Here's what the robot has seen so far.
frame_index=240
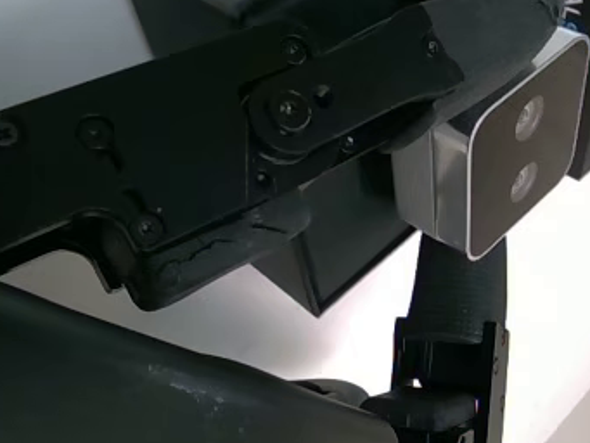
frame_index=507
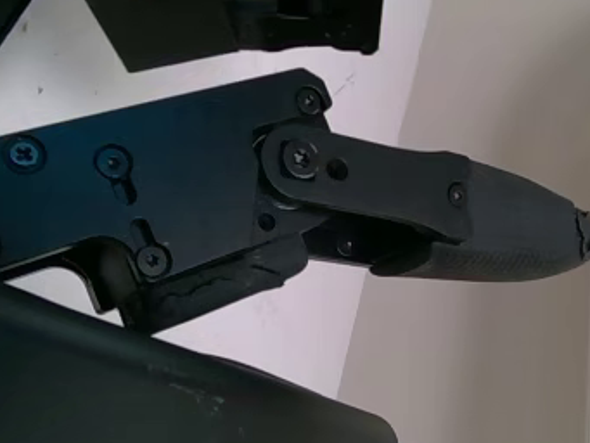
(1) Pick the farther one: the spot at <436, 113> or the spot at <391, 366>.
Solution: The spot at <436, 113>
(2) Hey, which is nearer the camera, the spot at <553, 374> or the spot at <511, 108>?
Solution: The spot at <553, 374>
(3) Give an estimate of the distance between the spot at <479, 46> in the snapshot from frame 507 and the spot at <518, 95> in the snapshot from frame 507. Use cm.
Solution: 11.6 cm
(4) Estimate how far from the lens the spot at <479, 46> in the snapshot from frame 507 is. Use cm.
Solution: 116.1 cm
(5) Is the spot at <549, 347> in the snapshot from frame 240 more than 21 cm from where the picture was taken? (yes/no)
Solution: Yes
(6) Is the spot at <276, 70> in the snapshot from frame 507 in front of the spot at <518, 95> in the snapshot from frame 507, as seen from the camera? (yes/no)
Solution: Yes
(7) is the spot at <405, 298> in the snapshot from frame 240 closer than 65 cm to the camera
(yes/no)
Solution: Yes
